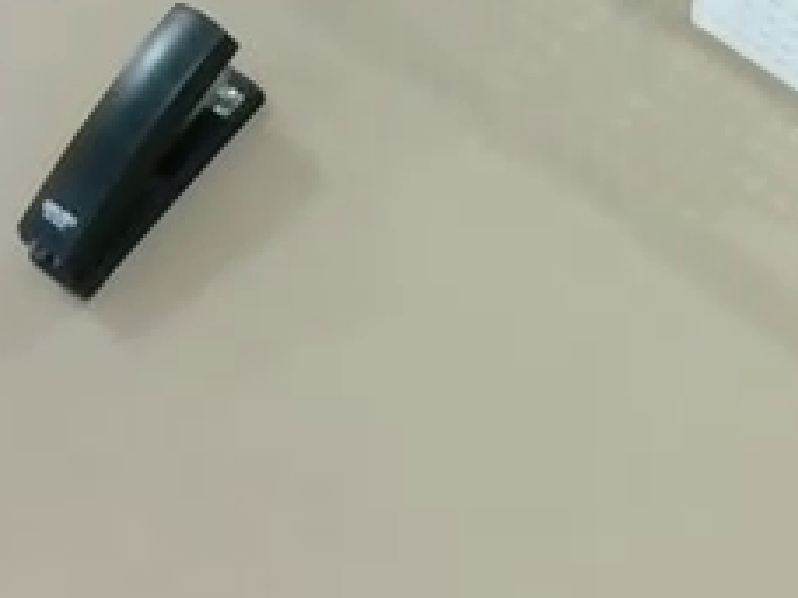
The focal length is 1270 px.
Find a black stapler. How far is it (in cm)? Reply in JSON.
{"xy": [180, 99], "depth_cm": 48.7}
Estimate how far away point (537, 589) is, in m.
0.459
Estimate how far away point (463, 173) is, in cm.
53.1
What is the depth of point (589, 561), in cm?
46.3
